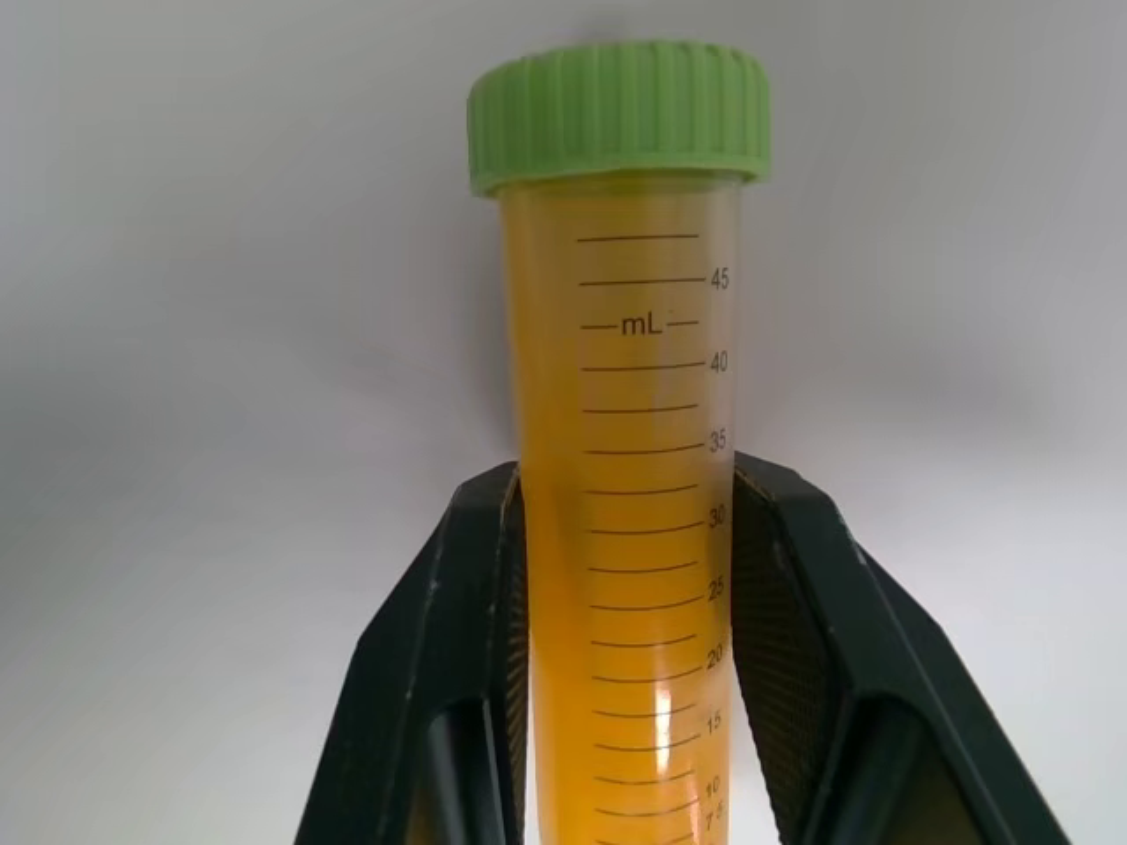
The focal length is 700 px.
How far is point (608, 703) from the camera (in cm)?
8.5
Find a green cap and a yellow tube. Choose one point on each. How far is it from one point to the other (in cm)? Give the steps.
Green cap: at (636, 104), depth ≈ 6.6 cm
Yellow tube: at (624, 259), depth ≈ 7.1 cm
Gap across the image ≈ 1.4 cm
Depth gap = 7.1 - 6.6 = 0.5 cm
Distance = √(gap across the image² + depth gap²) = √(1.4² + 0.5²) = 1.5 cm
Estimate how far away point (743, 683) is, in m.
0.08
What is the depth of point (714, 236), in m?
0.07
